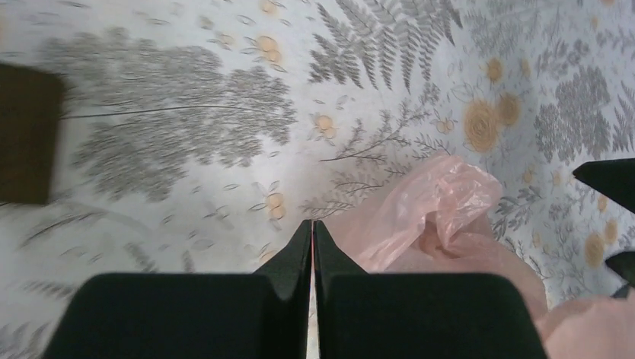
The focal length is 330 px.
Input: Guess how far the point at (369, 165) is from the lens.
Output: Estimated at 23.2 centimeters.
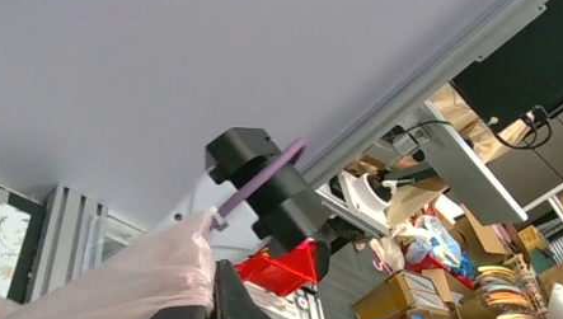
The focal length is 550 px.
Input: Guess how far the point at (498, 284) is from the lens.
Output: Estimated at 333.9 centimeters.
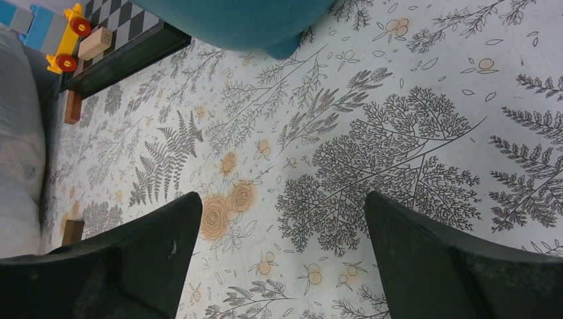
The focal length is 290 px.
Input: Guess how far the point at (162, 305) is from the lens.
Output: Estimated at 10.2 centimeters.
